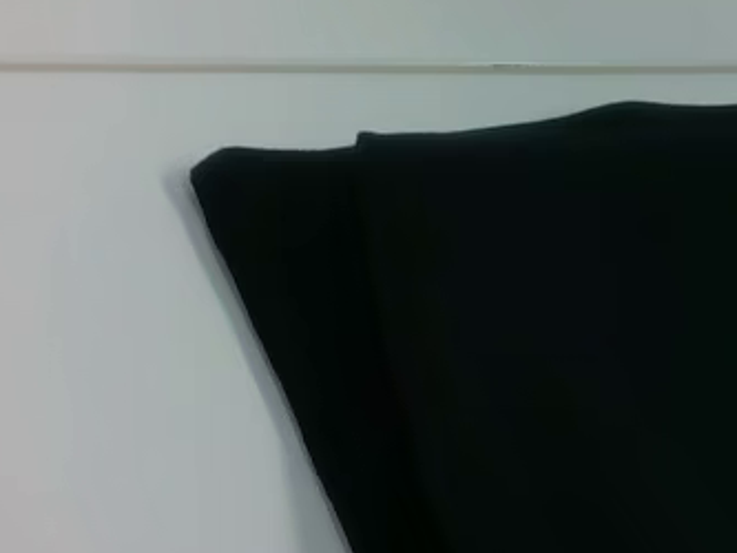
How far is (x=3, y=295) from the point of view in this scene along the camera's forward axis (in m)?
0.263

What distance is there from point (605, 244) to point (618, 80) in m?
0.072

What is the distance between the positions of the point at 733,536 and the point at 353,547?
0.079 meters

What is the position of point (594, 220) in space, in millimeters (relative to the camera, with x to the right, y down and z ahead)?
(54, -14, 321)

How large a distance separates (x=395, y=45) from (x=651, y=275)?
0.091 meters

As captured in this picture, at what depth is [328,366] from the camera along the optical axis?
27.0 centimetres

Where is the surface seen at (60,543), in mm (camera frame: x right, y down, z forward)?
(-52, 45, 230)

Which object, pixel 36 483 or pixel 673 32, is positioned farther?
pixel 673 32

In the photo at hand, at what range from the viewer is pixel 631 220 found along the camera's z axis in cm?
32.5

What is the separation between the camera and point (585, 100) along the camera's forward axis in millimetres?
359

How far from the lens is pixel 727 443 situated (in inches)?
11.26

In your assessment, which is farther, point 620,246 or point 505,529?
point 620,246

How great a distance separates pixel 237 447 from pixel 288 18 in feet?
0.438

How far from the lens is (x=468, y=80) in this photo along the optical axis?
35.0cm

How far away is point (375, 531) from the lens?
24.7 cm

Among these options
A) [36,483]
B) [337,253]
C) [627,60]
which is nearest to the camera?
[36,483]

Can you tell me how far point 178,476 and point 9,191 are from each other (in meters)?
0.075

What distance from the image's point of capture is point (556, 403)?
0.274m

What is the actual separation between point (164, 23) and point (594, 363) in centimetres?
13.3

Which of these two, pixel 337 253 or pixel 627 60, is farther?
pixel 627 60

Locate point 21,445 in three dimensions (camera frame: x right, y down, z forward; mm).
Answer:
(-61, 30, 241)

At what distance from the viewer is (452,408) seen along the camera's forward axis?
10.39 inches

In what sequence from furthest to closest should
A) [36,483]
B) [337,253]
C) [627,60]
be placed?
[627,60] → [337,253] → [36,483]
